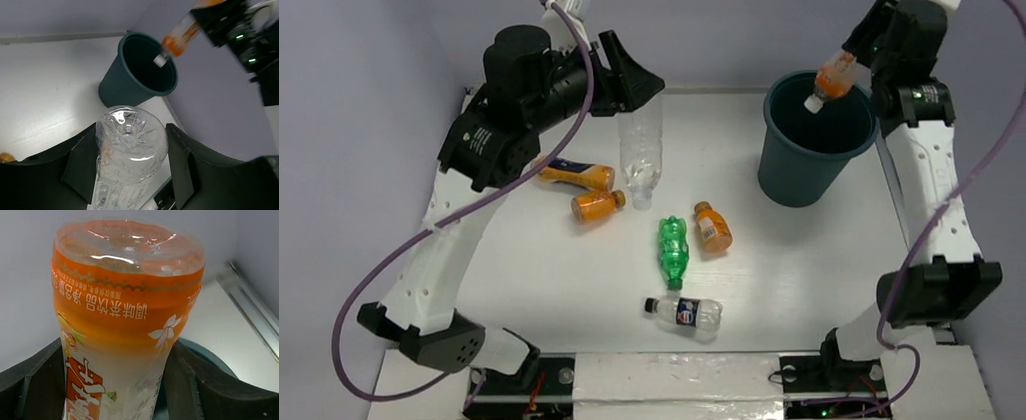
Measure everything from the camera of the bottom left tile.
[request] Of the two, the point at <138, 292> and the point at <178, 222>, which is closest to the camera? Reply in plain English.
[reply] The point at <138, 292> is closer to the camera.
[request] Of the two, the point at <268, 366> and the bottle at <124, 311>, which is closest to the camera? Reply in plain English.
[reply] The bottle at <124, 311> is closer to the camera.
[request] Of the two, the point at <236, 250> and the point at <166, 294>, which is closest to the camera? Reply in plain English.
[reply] The point at <166, 294> is closer to the camera.
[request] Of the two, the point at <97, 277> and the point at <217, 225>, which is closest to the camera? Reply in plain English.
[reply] The point at <97, 277> is closer to the camera.
